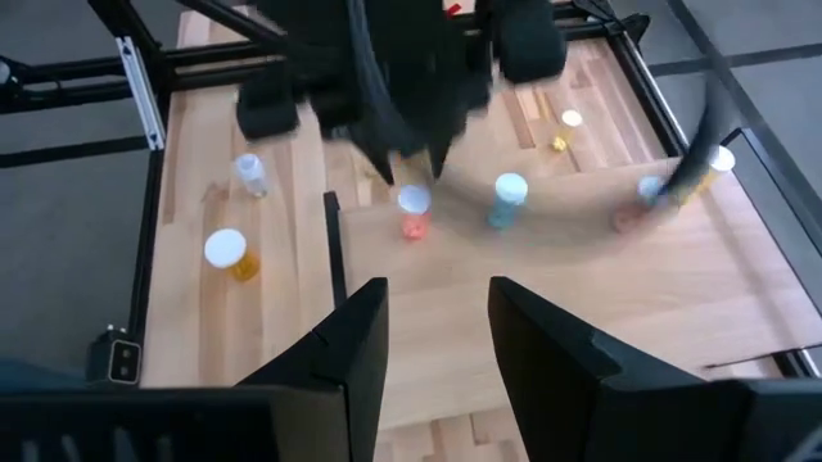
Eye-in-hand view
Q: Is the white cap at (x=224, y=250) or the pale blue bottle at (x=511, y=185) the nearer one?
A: the pale blue bottle
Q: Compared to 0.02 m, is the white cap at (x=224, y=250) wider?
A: yes
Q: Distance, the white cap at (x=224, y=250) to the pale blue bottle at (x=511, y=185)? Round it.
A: about 13 in
